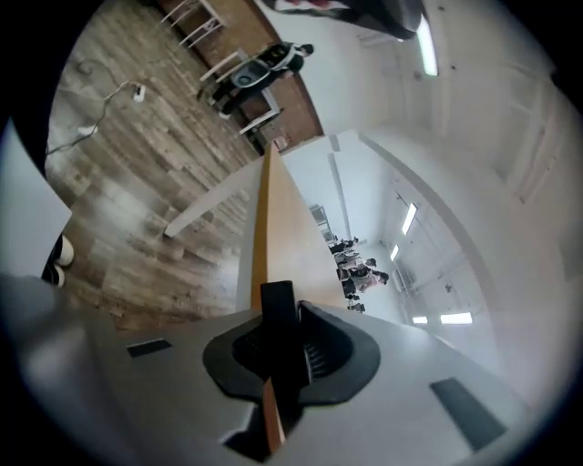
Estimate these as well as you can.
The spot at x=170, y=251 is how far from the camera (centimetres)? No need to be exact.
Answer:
About 57 centimetres
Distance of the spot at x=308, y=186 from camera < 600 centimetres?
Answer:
Yes
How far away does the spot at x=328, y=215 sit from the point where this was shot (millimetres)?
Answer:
About 4641 millimetres
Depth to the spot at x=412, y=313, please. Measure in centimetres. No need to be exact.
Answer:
About 396 centimetres
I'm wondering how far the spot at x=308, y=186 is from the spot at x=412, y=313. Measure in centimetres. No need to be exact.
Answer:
About 613 centimetres
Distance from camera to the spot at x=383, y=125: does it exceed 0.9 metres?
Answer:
Yes
